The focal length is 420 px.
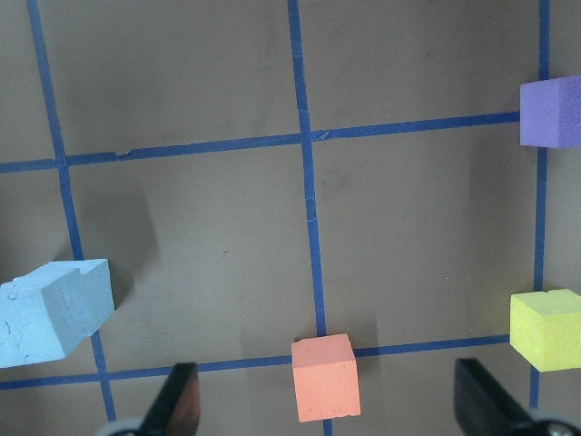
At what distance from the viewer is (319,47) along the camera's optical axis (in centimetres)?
40.0

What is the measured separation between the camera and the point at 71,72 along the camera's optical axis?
40.2 cm

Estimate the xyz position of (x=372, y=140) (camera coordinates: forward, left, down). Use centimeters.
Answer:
(41.8, -7.9, -7.7)

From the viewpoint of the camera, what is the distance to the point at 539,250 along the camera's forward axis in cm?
44.3

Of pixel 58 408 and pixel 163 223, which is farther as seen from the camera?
pixel 58 408

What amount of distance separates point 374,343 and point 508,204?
8.00 inches

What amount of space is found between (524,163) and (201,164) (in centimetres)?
32.4

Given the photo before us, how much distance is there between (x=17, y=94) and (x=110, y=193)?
0.416 ft

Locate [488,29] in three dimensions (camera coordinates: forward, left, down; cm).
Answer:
(39.9, -18.6, -17.9)

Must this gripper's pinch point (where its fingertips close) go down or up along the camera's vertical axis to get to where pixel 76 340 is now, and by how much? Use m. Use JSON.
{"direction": "down", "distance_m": 0.050}

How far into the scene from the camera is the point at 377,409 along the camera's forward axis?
479 mm

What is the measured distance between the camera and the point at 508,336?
463 millimetres

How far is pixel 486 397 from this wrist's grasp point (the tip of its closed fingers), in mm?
59

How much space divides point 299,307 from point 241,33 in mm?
281

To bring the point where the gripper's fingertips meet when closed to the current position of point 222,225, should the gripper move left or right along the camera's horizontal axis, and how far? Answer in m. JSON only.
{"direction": "left", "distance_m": 0.083}

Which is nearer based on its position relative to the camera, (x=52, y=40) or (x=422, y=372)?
(x=52, y=40)

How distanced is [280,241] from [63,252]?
8.94 inches

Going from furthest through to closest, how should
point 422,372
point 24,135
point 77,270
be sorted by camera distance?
point 422,372 → point 24,135 → point 77,270

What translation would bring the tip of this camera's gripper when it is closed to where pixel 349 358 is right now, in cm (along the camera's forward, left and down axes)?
(24.6, -4.3, 7.7)

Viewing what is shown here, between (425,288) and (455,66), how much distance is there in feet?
0.740

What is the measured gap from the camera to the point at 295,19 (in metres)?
0.395

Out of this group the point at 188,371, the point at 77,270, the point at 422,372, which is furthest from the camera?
the point at 422,372

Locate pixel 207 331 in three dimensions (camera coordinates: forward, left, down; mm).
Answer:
(458, 92, 122)

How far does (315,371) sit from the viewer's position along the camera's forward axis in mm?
401

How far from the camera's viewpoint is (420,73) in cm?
40.6

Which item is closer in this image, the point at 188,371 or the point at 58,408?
the point at 188,371

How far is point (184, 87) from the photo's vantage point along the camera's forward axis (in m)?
0.406
